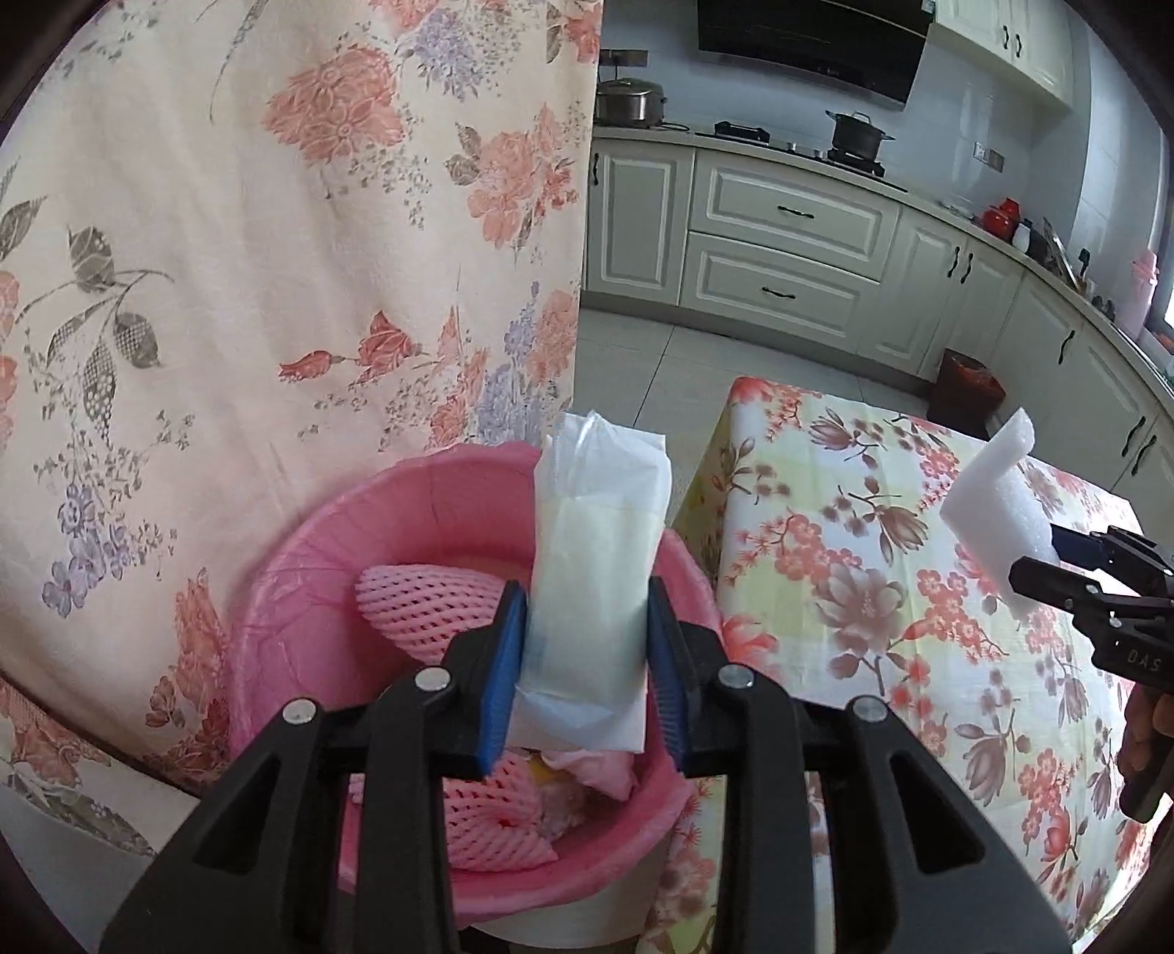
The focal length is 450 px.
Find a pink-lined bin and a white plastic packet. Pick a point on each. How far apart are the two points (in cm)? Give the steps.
Pink-lined bin: at (294, 588), depth ~ 21.2 cm
White plastic packet: at (596, 580), depth ~ 11.5 cm
Offset across the image ~ 16.9 cm
Depth offset = 21.2 - 11.5 = 9.7 cm
Total distance = sqrt(offset across the image**2 + depth offset**2) = sqrt(16.9**2 + 9.7**2) = 19.5 cm
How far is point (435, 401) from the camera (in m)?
0.317
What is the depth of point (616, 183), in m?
1.360
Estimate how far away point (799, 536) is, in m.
0.309
